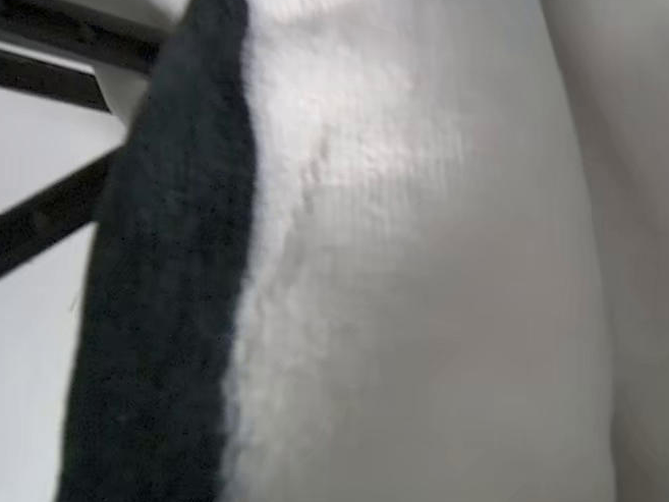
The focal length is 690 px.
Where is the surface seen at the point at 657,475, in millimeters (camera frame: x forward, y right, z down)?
(124, 61, 39)

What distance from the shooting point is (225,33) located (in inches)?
4.05

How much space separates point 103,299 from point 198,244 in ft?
0.049

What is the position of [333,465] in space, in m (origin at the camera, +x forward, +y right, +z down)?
(0.085, 0.001, 0.024)

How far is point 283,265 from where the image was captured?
0.296ft

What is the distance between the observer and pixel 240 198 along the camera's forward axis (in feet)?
0.308

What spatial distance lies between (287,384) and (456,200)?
1.27 inches

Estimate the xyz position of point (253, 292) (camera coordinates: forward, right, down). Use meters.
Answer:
(0.089, -0.010, 0.005)

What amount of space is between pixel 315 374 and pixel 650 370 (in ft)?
0.249

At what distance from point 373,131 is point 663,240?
0.069 metres

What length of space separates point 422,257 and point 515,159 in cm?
2.1

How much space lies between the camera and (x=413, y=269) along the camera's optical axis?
9.1cm

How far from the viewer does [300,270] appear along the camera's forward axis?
9.0 cm

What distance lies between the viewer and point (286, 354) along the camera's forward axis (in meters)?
0.086

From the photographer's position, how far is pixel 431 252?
0.092 meters

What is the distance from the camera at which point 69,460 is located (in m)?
0.094

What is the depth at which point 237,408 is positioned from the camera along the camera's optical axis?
8.5 cm

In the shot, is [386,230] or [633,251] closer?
[386,230]
